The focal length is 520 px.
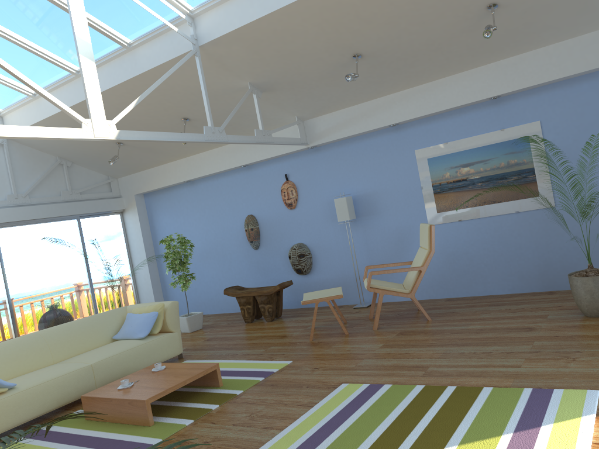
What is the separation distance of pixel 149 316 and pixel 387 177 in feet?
10.9

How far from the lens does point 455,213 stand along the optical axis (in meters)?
6.15

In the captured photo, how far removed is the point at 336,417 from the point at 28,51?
5404 millimetres

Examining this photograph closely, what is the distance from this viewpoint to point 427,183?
6291mm

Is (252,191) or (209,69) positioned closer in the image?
(209,69)

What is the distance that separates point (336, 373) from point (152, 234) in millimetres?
5716

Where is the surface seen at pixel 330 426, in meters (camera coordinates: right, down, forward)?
(0.19, 1.24, 3.19)

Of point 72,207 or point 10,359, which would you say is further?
point 72,207

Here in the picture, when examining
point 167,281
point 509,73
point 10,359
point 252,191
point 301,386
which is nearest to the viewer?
point 301,386

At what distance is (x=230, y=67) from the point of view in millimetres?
5759

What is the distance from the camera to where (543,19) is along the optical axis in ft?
16.0

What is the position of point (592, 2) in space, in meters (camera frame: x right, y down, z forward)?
(2.63, -1.99, 4.65)

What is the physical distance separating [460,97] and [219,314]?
4891 mm

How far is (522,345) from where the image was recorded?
4067 mm

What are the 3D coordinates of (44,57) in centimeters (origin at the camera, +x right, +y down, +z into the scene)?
(-300, -197, 611)

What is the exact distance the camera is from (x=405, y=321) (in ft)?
18.2

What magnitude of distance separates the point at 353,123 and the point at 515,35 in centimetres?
210

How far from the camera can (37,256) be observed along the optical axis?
25.4 feet

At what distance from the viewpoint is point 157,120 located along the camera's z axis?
700 centimetres

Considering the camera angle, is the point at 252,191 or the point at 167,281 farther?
the point at 167,281

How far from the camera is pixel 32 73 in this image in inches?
257

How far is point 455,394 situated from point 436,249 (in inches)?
126

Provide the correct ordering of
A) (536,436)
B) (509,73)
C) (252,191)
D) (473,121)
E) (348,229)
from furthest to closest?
(252,191) → (348,229) → (473,121) → (509,73) → (536,436)
